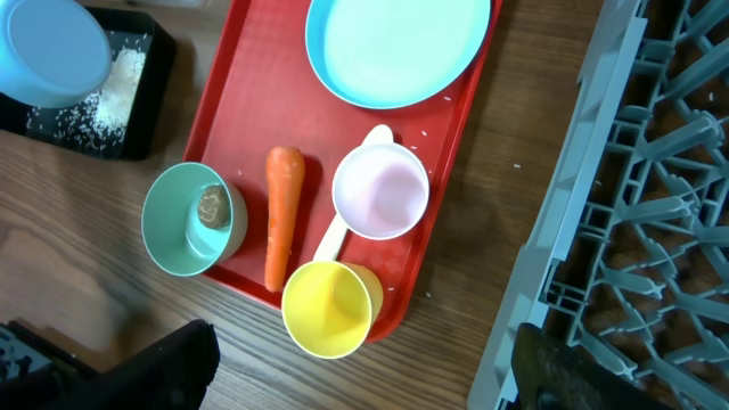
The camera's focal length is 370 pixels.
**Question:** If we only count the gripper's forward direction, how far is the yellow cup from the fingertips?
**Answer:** 21.7 cm

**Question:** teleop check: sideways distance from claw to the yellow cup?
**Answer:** 2.8 cm to the left

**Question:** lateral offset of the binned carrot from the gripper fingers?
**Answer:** 7.6 cm to the left

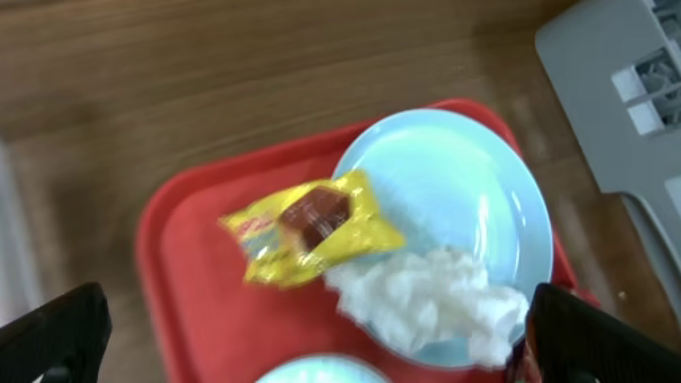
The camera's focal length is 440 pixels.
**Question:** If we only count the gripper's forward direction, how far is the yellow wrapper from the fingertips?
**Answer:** 13.3 cm

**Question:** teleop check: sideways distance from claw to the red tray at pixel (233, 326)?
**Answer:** 5.6 cm to the left

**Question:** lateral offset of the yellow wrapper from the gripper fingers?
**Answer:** 0.4 cm to the left

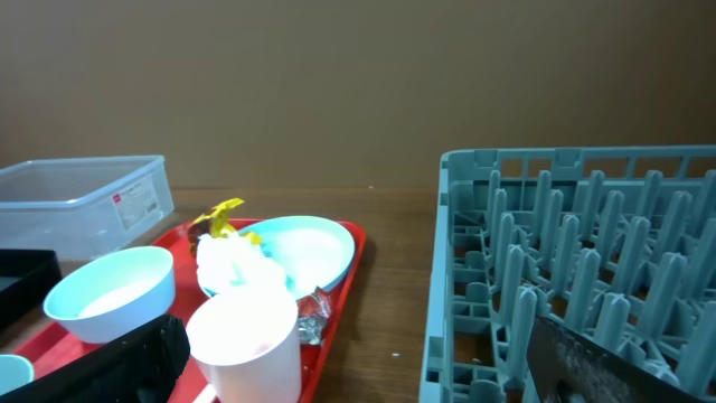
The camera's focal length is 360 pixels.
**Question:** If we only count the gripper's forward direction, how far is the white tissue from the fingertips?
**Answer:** 25.6 cm

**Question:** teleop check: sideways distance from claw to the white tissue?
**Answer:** 13.1 cm to the left

